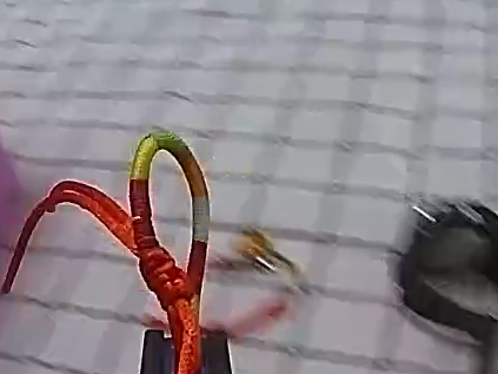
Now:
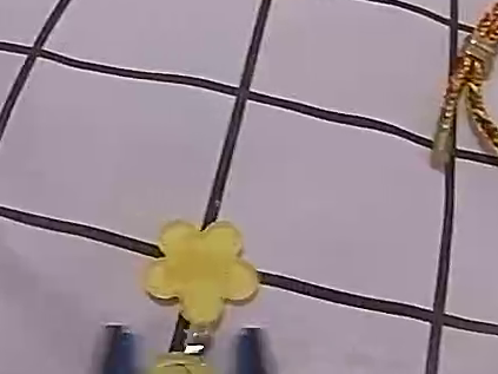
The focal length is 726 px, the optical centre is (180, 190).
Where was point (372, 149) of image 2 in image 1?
out of view
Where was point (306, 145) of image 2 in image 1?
out of view
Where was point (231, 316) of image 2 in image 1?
out of view
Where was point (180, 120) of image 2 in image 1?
out of view
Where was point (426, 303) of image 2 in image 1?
out of view
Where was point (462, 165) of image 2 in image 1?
out of view
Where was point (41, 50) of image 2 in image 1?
out of view
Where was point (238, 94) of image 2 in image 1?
out of view
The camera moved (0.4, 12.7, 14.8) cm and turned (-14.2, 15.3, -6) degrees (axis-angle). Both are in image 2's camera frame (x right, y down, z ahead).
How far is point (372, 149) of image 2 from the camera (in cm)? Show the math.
In image 1: out of view, so can't triangulate
Depth ~ 14.6 cm
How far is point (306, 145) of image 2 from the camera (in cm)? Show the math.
In image 1: out of view, so can't triangulate
Depth ~ 14.6 cm
